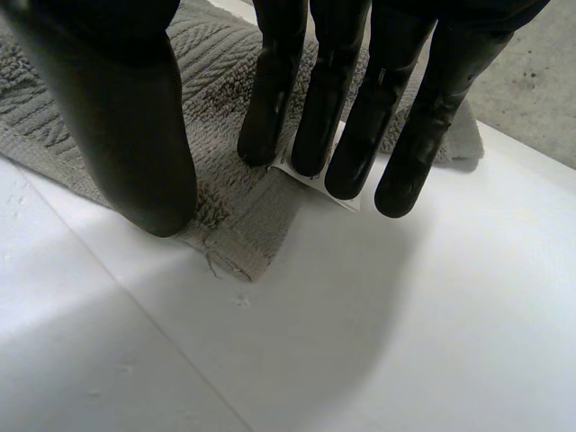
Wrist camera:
Input: Find the depth of pixel (562,57). [centimeters]
Output: Around 43.3cm
Input: Tell me how far into the scene pixel (540,148) sits, measured from the camera. [centimeters]
Output: Around 47.1cm
Input: Which is nearest the camera out of pixel (491,113) and pixel (553,177)?
Output: Pixel (553,177)
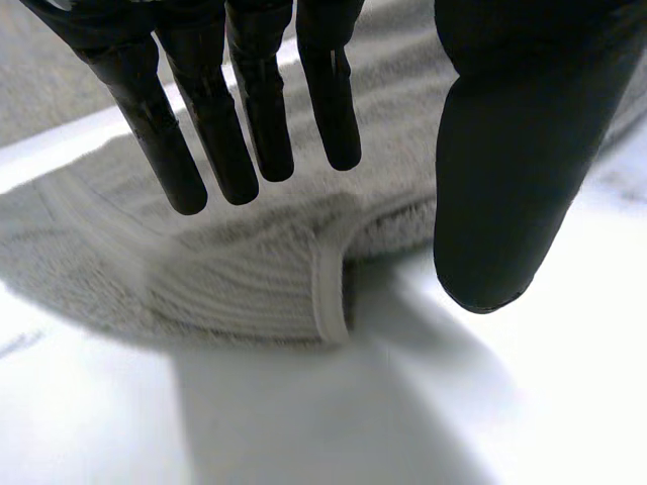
Input: Find the depth of pixel (23,135). [centimeters]
Output: Around 61.3cm
Input: Tell me how far into the scene pixel (18,69) sits, measured from the camera. [centimeters]
Output: Around 57.7cm
Input: Which is nearest the camera out of pixel (15,166) and pixel (44,60)?
Output: Pixel (15,166)
